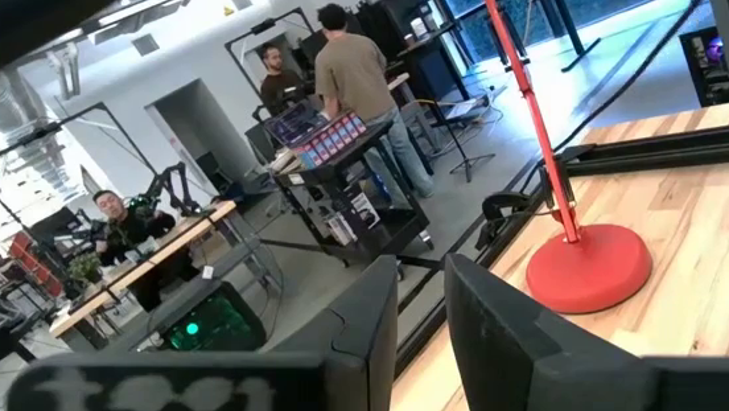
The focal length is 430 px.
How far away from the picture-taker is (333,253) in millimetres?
2973

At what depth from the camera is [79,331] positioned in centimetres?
274.5

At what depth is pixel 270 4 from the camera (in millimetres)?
4930

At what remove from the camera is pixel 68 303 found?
9.010 ft

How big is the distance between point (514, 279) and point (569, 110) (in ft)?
10.080

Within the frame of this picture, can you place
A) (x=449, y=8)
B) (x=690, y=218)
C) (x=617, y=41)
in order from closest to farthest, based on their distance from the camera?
(x=690, y=218) < (x=617, y=41) < (x=449, y=8)

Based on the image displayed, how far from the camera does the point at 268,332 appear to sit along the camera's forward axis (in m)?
2.834

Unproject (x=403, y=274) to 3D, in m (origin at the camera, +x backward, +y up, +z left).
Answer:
(-2.531, -0.406, -0.232)

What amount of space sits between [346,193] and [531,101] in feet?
7.159

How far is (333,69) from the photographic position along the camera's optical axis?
2.653 meters

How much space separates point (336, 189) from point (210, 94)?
3058 mm

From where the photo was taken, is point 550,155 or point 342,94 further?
point 342,94

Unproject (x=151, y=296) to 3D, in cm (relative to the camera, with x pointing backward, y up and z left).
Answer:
(-309.4, -64.5, 150.8)

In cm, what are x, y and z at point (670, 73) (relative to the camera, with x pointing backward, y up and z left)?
(-284.1, 92.0, -212.9)

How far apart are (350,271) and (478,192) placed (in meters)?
1.049

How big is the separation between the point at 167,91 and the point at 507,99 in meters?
3.715

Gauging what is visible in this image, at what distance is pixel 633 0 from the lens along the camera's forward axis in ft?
13.294

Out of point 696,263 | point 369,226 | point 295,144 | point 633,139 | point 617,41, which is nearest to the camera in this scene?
point 696,263

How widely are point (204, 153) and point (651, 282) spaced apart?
16.481ft

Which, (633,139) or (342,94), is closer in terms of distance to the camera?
(633,139)

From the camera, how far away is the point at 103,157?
13.274 feet

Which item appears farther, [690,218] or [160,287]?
[160,287]

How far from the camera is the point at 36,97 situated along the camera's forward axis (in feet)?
13.671
